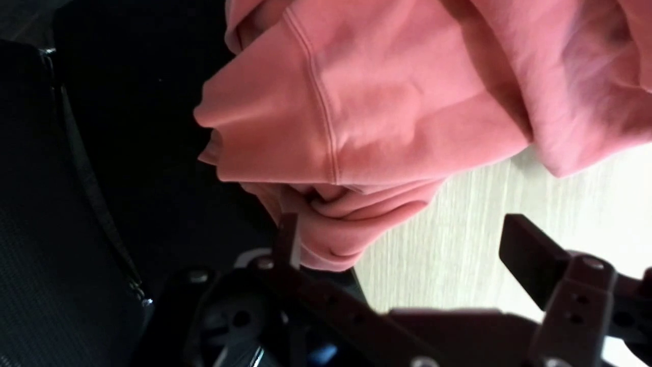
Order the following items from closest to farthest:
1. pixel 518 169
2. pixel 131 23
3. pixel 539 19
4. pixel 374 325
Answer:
pixel 374 325 < pixel 539 19 < pixel 518 169 < pixel 131 23

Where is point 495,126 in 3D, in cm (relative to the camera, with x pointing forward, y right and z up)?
(25.8, 11.5, 4.0)

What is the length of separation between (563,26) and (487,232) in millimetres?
184

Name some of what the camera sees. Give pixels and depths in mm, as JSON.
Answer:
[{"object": "sweatshirt", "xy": [377, 101], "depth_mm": 220}]

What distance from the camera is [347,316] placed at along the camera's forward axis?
85 mm

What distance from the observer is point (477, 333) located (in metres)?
0.09

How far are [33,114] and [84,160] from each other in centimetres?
9.0

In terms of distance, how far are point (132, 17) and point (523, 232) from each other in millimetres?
473

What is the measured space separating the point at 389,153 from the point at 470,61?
7.8 centimetres

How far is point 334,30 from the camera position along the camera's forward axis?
0.21 meters

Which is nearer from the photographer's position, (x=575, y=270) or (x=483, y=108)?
(x=575, y=270)

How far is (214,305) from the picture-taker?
10.2cm

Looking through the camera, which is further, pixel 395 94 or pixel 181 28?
pixel 181 28

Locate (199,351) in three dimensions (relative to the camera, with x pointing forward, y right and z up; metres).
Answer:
(0.083, -0.029, -0.037)

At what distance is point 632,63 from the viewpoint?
0.23 meters

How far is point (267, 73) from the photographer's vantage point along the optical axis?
0.22 meters

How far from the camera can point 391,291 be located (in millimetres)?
327

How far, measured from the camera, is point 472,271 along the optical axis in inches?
13.38
